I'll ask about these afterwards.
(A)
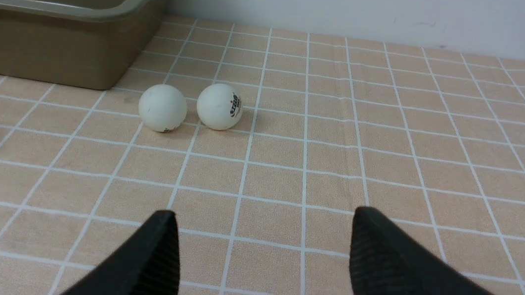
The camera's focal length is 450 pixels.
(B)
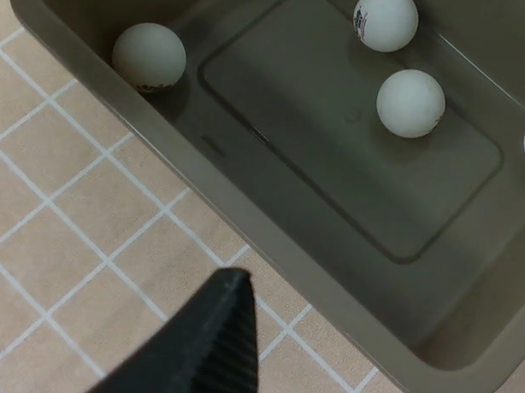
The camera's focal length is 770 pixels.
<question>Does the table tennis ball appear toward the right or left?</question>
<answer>right</answer>
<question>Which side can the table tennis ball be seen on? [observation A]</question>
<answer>left</answer>
